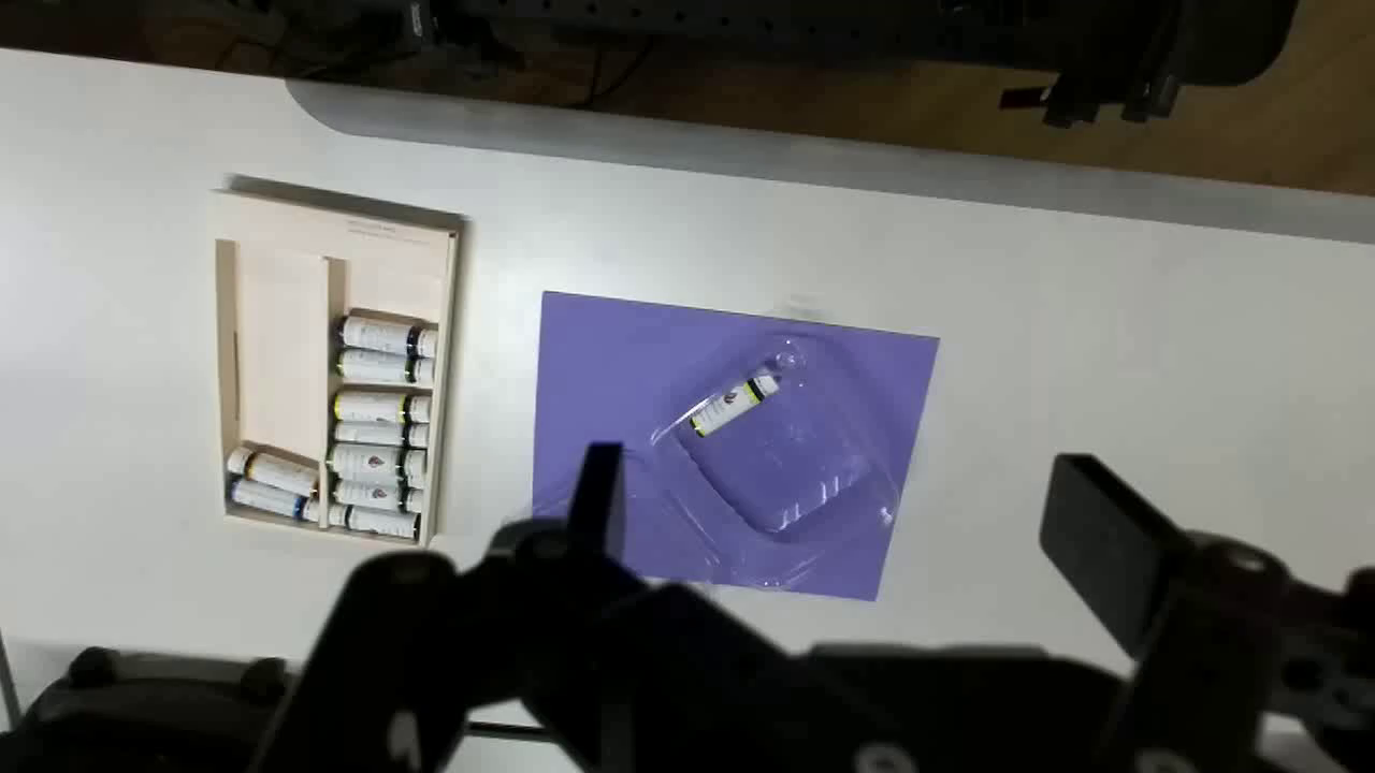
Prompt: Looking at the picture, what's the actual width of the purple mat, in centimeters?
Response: 32.9 cm

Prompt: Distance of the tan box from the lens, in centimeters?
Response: 59.8 cm

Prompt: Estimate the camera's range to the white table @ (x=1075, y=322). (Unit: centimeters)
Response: 64.9 cm

